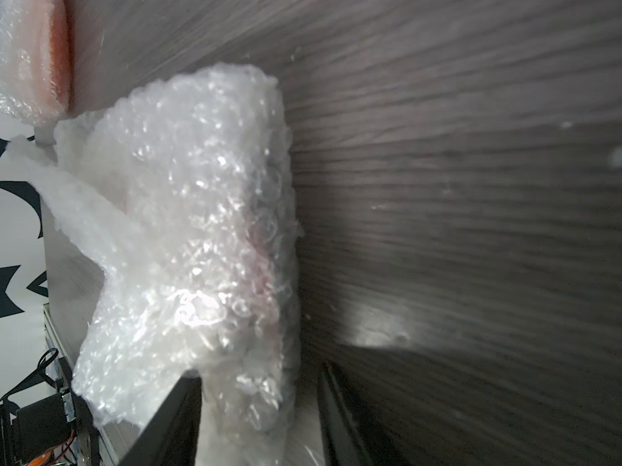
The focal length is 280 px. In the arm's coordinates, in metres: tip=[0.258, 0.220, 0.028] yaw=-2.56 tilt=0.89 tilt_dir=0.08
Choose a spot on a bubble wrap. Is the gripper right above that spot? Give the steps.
Bubble wrap: at (30, 89)
Where the gripper would land: (301, 359)
Offset right in the image ~ -0.321 m
Offset up in the image ~ 0.152 m
Image right, in the arm's axes = (cos(yaw), sin(yaw)) = (cos(-2.56), sin(-2.56)) = (-0.836, -0.549)
Image up, in the arm's axes = (-sin(yaw), cos(yaw)) = (0.549, -0.836)
Move = offset right * image right + offset up * image up = -0.321 * (-0.836, -0.549) + 0.152 * (0.549, -0.836) = (0.352, 0.049) m
New position = tip + move = (0.258, 0.220) + (0.352, 0.049) = (0.610, 0.269) m
Length of the move = sqrt(0.352**2 + 0.049**2) = 0.355 m
Lined up (within 0.02 m)? 0.355 >= 0.02, so no
